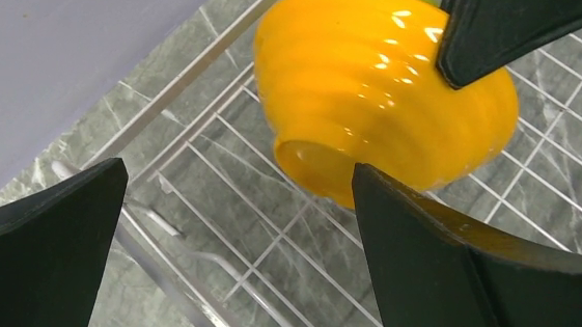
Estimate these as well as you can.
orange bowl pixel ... column 380, row 109
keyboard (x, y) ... Not visible
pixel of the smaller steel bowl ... Not visible
